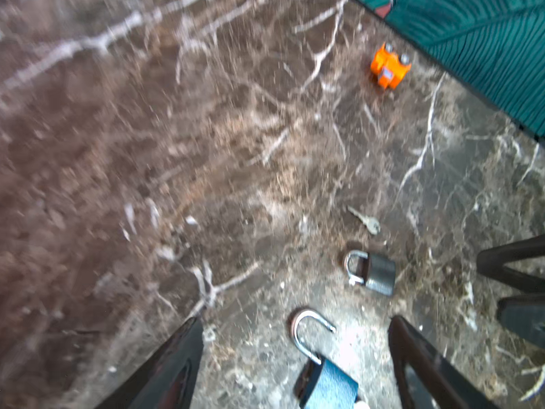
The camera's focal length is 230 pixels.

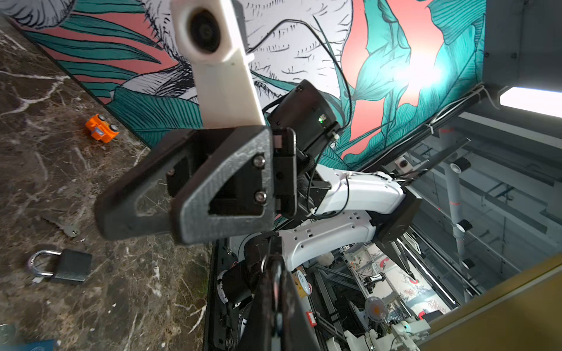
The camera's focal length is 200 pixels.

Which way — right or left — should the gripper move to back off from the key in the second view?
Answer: right
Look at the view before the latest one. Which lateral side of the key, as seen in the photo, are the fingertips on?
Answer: left
